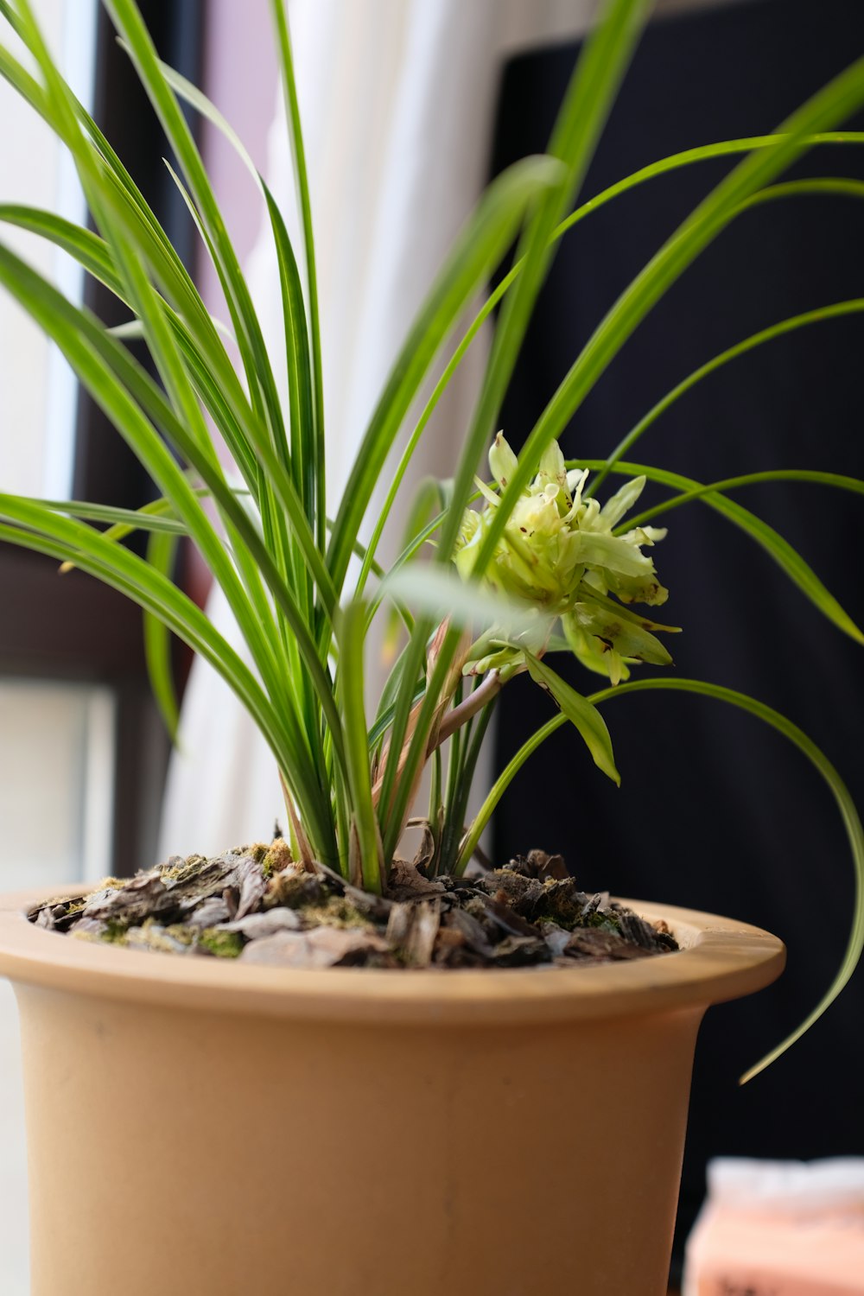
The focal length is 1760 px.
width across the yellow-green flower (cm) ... 6.0
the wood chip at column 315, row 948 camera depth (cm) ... 36.1
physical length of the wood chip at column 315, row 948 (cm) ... 3.0
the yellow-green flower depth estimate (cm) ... 40.7
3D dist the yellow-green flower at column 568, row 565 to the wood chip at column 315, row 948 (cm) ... 10.8
